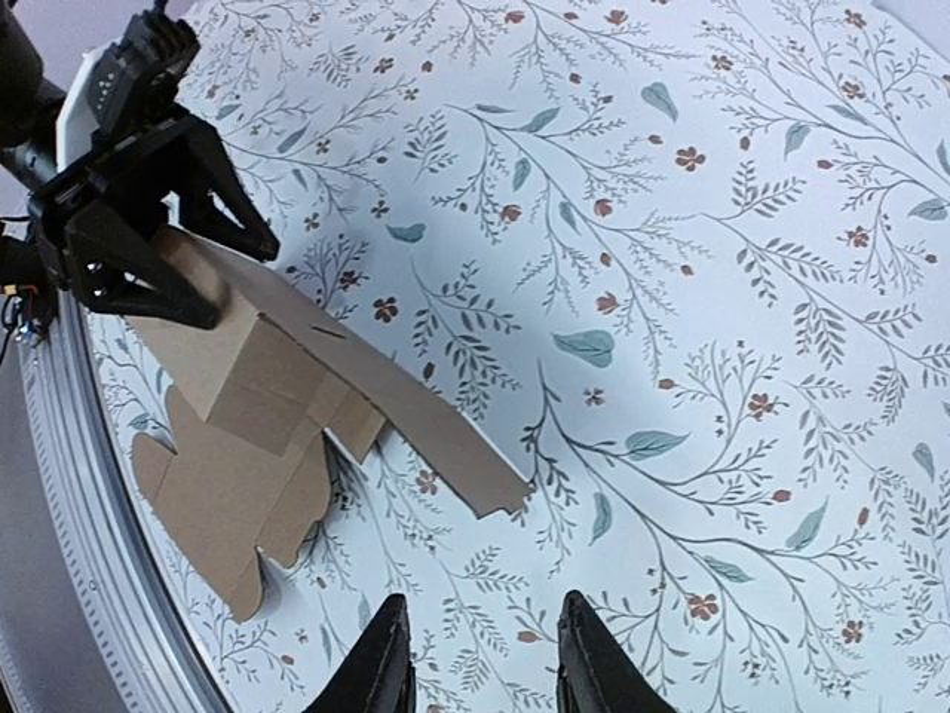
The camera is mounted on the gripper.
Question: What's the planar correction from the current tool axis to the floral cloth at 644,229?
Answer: It's 3.6 in right and 1.6 in up in the gripper's frame.

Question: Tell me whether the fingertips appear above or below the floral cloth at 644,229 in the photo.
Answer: The fingertips appear below the floral cloth at 644,229 in the photo.

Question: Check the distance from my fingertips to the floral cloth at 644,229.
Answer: Estimated at 8.8 in.

